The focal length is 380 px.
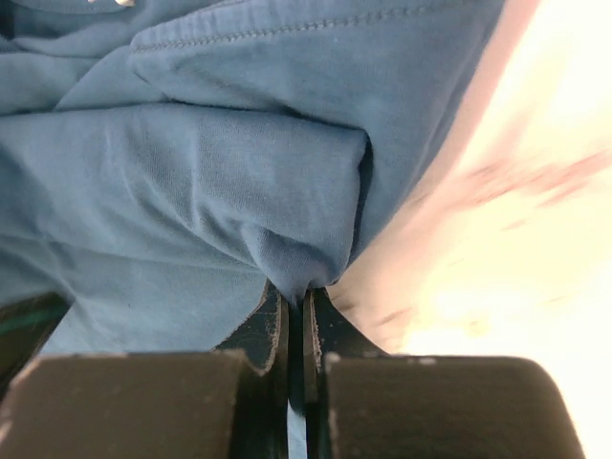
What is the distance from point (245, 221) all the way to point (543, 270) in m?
0.096

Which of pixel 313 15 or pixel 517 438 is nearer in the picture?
pixel 517 438

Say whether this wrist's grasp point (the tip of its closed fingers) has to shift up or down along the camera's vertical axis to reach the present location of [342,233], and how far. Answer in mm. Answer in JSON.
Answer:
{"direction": "up", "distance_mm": 20}

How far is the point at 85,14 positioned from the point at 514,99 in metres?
0.152

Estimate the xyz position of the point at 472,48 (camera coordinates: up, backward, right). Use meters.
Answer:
(0.047, -0.095, 0.043)

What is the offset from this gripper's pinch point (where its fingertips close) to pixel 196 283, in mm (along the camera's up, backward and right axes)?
(-2, -13, -45)

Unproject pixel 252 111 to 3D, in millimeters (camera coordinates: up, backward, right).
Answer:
(41, -130, -18)

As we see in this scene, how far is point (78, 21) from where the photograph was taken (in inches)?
5.61

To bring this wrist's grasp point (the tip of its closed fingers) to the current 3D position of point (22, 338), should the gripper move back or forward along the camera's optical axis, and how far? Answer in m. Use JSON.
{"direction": "forward", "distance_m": 0.027}

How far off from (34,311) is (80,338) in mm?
38

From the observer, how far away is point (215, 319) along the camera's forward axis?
165 mm

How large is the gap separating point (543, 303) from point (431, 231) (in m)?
0.041

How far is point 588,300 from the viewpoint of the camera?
11.1cm

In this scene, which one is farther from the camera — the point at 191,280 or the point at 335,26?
the point at 191,280

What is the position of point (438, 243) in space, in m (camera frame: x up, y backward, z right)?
(-0.004, -0.124, 0.044)

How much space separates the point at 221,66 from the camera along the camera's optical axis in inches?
4.83

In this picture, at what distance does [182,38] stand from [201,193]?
51 mm

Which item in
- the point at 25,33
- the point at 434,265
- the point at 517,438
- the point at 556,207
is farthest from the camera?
the point at 25,33

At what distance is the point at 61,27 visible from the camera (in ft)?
0.479

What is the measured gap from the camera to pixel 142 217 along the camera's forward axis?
150 millimetres

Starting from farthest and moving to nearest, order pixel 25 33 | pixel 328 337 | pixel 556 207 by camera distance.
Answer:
pixel 25 33 → pixel 556 207 → pixel 328 337

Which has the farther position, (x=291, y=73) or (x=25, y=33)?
(x=25, y=33)

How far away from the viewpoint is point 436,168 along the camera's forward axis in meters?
0.114

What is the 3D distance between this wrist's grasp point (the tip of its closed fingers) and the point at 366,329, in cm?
3.4

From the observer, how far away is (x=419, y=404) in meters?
0.031

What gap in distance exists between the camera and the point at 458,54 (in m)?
0.096

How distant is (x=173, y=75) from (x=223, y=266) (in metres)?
0.073
